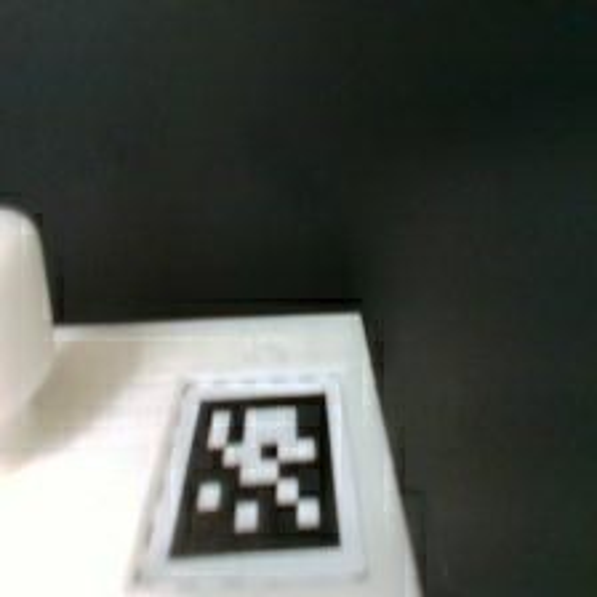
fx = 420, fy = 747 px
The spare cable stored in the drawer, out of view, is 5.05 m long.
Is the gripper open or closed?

I can't tell, because the photo doesn't show enough of the gripper.

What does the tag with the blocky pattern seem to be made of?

It looks like printed paper or card.

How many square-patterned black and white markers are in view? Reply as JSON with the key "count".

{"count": 1}

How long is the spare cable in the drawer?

The spare cable is 5.05 m long.

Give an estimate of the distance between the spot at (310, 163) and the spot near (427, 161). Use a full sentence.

distance from the spot at (310, 163) to the spot near (427, 161) is roughly 2.6 centimeters

